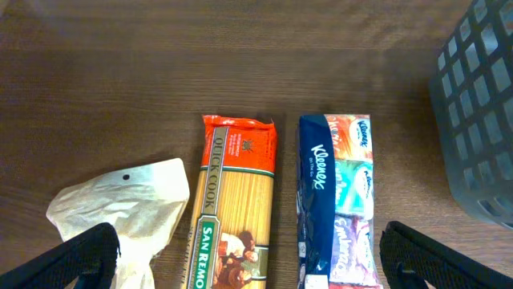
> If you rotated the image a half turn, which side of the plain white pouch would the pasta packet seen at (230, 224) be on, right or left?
left
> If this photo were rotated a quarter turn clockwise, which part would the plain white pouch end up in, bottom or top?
top
